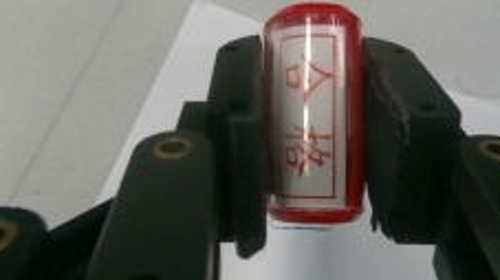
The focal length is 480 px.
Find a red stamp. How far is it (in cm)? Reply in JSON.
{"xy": [313, 124], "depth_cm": 10.1}
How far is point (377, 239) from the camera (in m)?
0.185
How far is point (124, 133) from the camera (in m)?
0.198
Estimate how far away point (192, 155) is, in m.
0.078
